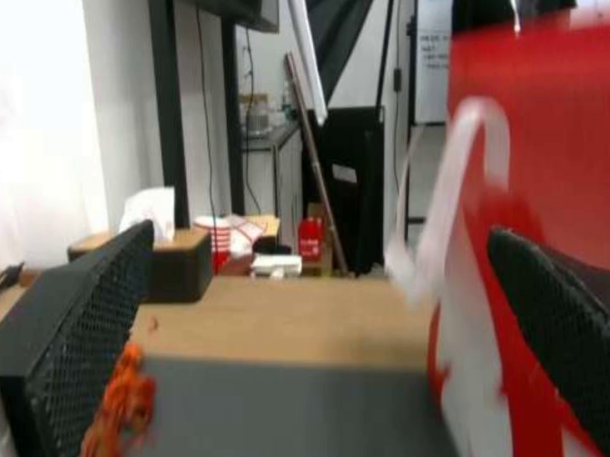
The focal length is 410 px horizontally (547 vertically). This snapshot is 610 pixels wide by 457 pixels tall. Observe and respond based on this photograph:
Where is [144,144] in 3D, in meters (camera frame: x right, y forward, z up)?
(-0.370, 0.914, 0.145)

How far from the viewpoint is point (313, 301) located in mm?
692

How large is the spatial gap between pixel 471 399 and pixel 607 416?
26.6cm

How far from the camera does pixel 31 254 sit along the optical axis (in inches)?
30.65

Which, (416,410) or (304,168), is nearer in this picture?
(416,410)

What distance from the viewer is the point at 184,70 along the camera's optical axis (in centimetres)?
101.6

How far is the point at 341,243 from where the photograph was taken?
9.156 ft

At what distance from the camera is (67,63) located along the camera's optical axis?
28.82 inches

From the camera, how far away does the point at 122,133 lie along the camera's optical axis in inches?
32.98

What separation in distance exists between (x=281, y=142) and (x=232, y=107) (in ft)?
1.969

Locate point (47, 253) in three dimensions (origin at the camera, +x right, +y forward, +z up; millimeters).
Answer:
(-508, 773, -38)

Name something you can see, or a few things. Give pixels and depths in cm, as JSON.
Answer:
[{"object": "takeout bag", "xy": [575, 167], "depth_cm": 20.5}]

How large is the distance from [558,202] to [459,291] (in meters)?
0.126

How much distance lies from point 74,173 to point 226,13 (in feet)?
1.780

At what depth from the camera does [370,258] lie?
2.797 metres

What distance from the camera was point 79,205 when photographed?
0.743 meters

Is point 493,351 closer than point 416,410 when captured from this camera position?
Yes

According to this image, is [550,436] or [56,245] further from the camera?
[56,245]
